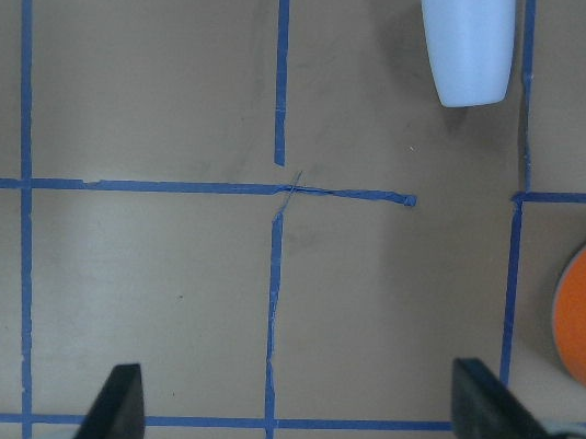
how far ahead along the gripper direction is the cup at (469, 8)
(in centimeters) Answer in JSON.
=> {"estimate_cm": 28.2}
